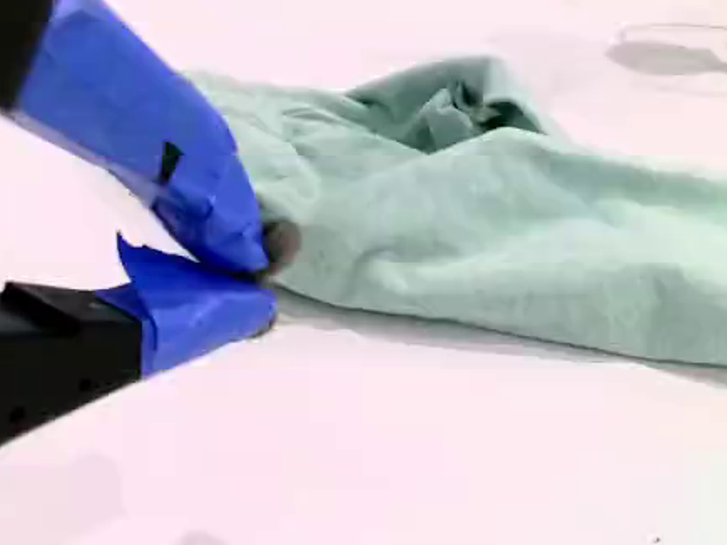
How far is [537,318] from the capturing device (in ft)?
0.661

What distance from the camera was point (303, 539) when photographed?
146 mm

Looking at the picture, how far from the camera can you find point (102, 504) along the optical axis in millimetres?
156

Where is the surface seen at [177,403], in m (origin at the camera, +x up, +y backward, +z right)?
(-0.038, -0.186, -0.049)

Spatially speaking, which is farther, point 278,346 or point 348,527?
point 278,346

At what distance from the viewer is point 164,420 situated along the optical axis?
0.179m

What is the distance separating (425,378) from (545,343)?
3.9 cm

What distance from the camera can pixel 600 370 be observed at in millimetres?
193

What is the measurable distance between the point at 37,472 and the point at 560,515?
11.8 cm

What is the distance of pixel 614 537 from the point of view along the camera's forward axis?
0.145 metres

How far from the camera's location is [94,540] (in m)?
0.147

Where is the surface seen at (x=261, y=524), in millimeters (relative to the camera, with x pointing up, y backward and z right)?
(-59, -149, -22)

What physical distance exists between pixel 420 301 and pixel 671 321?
0.067m

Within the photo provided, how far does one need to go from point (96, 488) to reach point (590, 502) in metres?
0.109

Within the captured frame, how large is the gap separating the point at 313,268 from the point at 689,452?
0.367ft

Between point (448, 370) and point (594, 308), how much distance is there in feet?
0.143

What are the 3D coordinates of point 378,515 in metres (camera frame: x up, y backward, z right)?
(-0.057, -0.151, 0.003)

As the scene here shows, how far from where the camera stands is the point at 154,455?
16.9 cm

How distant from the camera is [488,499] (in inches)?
6.09
